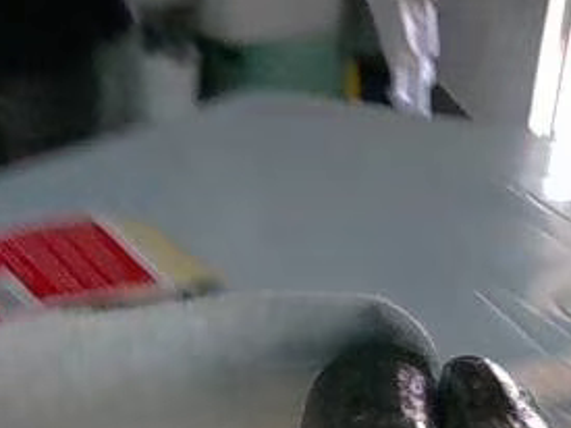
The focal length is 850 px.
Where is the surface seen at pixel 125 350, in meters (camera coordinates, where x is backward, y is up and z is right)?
(-0.097, -0.016, -0.018)

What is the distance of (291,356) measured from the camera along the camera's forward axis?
0.097 metres

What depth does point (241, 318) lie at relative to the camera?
9.8 cm

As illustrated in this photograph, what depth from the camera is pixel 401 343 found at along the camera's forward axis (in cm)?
9.6

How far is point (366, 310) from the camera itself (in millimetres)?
96

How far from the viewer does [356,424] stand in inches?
2.93

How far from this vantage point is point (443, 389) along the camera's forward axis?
3.44 inches

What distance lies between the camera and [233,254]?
455 mm

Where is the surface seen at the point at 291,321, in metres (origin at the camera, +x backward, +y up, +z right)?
(-0.096, -0.012, 0.001)

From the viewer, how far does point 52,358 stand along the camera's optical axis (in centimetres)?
9.9

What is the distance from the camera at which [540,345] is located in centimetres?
36.6

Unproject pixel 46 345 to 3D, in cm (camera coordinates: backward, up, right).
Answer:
(-10.0, -1.6, -2.8)
